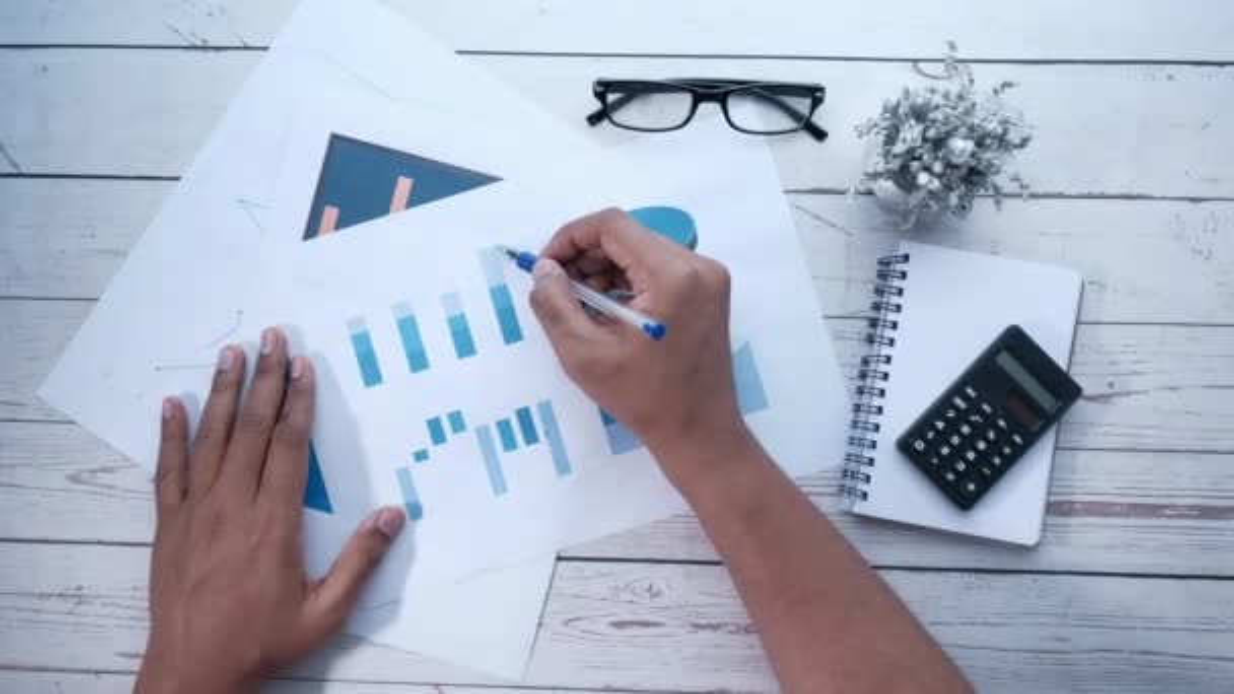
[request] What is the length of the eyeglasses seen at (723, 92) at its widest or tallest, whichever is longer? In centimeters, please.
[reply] 13.5 cm
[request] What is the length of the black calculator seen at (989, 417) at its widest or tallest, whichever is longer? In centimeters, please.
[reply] 10.0 cm
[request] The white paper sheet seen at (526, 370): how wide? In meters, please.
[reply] 0.245 m
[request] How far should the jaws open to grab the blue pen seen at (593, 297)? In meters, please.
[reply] 0.008 m
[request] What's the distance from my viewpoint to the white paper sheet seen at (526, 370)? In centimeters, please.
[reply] 72.9 cm
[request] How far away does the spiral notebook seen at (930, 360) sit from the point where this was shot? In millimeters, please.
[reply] 723 mm
